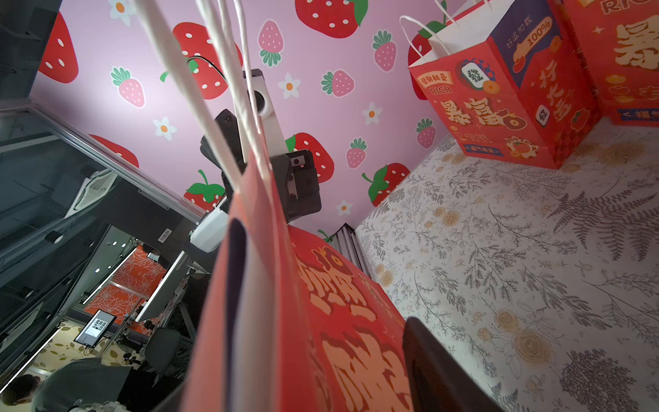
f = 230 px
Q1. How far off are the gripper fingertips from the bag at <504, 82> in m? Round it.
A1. about 0.43 m

